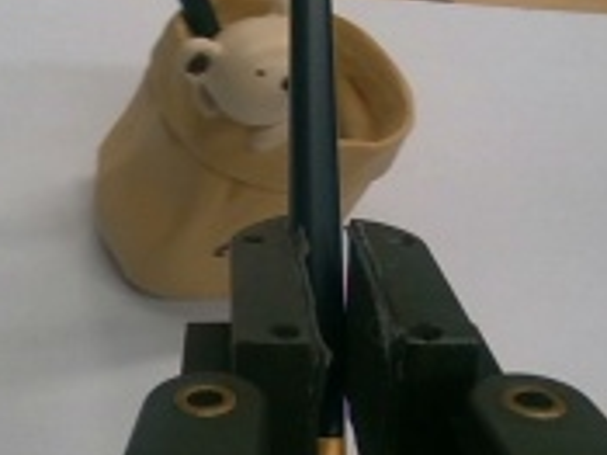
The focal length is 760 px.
Point (591, 241) appears at a camera distance of 373 mm.
Point (143, 345) appears at a camera distance of 229 mm.
The pencil at (313, 71) appears at a camera distance of 126 mm.
The cup at (206, 203) appears at a camera distance of 210 mm.
Point (528, 234) appears at a camera distance of 355 mm.
Point (220, 425) appears at a camera distance of 69 mm.
In the depth comparison of point (310, 411) and point (29, 53), the closer one is point (310, 411).
